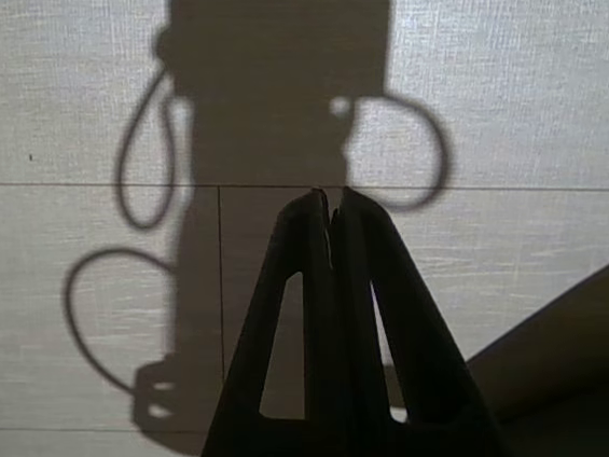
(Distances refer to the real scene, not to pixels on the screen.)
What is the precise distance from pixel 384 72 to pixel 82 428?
339mm

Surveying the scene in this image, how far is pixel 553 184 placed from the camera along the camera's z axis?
0.456 m

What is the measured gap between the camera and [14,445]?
1.721ft

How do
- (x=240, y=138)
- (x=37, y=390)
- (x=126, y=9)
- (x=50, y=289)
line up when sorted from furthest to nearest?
(x=37, y=390), (x=50, y=289), (x=240, y=138), (x=126, y=9)

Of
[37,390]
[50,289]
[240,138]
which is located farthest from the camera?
[37,390]

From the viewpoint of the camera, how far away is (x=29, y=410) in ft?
1.675

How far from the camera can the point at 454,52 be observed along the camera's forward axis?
42.3 centimetres

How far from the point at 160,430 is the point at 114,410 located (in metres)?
0.037

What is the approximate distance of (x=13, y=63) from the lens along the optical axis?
41.4cm

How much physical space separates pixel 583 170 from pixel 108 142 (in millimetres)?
301

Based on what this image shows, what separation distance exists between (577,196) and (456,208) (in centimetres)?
7.7

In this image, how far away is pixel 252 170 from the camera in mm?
445

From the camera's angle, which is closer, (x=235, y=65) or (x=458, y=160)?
(x=235, y=65)

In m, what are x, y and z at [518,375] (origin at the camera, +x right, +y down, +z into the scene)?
(0.153, 0.106, 0.509)

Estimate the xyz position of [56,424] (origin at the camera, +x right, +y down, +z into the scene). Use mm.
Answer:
(-188, 148, 517)

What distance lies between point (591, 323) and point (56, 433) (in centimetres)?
39.9

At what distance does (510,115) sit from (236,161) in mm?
171

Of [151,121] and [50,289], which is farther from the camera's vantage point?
[50,289]

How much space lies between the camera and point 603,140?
447 mm

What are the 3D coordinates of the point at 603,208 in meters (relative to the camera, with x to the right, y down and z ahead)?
(0.193, -0.013, 0.464)

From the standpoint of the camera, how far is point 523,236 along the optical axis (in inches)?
18.47

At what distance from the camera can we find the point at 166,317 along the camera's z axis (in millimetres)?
482

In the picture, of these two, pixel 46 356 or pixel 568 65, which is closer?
pixel 568 65
